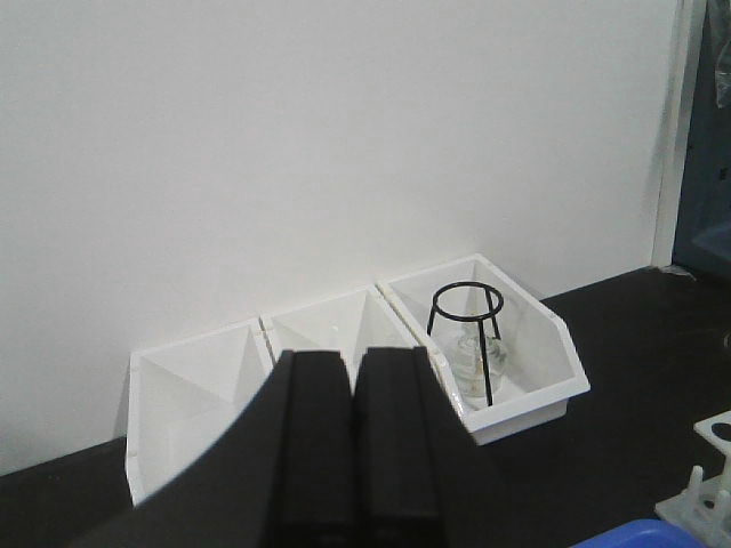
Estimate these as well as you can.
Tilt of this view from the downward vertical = 60 degrees
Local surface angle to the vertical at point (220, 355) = 2 degrees
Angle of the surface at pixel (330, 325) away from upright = 4 degrees
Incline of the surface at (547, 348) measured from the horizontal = 85 degrees
